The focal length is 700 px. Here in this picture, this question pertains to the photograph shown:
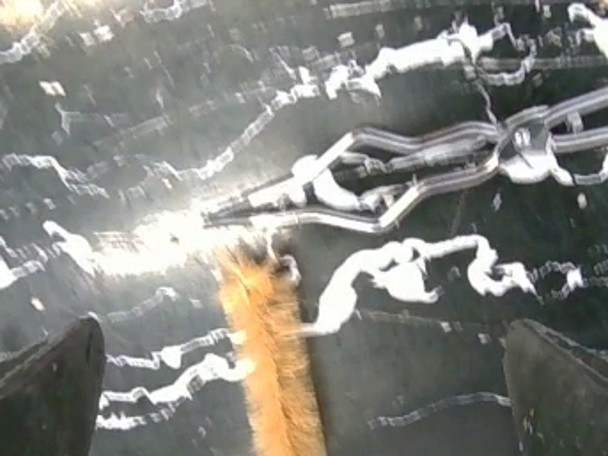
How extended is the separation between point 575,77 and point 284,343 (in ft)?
0.45

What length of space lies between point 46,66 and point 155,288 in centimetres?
9.5

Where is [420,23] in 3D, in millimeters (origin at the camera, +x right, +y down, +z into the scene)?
(41, -71, 244)

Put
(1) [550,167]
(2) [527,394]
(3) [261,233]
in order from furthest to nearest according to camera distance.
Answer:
(3) [261,233] → (1) [550,167] → (2) [527,394]

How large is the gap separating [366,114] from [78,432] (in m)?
0.16

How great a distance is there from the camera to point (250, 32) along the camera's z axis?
25.4 centimetres

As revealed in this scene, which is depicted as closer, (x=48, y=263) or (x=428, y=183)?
(x=428, y=183)

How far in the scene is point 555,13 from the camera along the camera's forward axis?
23.7 cm

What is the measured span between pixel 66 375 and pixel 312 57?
0.526 ft

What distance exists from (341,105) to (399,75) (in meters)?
0.02

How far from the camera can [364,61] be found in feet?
0.82

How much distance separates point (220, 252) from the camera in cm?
26.8

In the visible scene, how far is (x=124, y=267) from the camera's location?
0.28 meters

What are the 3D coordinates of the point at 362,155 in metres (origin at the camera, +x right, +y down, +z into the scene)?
(0.021, -0.026, 0.254)

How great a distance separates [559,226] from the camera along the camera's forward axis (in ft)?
0.81

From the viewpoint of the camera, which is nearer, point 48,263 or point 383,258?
point 383,258

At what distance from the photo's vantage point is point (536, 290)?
251 millimetres

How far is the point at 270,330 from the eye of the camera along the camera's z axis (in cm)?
25.1

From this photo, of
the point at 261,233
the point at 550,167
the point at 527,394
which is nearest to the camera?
the point at 527,394

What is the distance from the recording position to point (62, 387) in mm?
124

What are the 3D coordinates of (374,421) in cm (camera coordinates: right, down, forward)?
(2.8, 7.5, 26.8)

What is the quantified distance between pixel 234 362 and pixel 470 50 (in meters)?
0.15
